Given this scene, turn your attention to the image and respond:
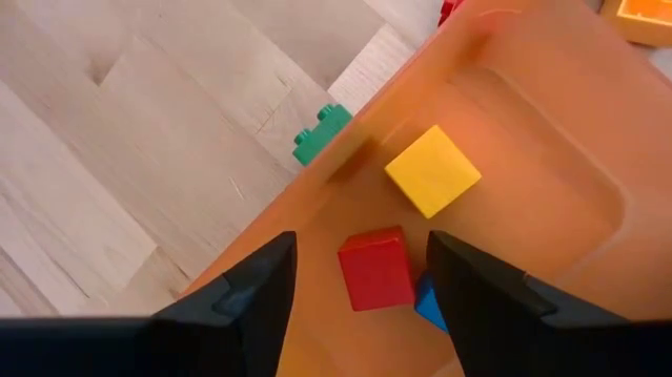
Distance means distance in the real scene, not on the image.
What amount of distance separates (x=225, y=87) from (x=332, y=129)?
8.2 centimetres

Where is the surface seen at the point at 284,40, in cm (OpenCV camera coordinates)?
(-2.8, -8.2, 18.9)

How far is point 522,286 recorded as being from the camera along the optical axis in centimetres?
6.7

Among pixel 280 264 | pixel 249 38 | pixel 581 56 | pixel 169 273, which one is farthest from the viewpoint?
pixel 169 273

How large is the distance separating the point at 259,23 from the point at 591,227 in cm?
20.3

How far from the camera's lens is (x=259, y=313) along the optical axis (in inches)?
2.65

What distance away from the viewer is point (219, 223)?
206 mm

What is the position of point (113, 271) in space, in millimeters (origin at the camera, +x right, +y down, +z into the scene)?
(-148, 55, 225)

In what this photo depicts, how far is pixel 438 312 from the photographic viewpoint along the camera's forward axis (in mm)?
152

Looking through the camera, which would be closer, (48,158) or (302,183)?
(302,183)

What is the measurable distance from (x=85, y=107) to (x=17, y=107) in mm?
55

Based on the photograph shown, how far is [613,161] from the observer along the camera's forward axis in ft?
0.528

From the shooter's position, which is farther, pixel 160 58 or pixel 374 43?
pixel 160 58

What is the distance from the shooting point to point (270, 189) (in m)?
0.197

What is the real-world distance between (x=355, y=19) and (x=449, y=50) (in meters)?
0.052

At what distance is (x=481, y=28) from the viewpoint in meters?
0.164

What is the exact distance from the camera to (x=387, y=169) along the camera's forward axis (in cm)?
15.1
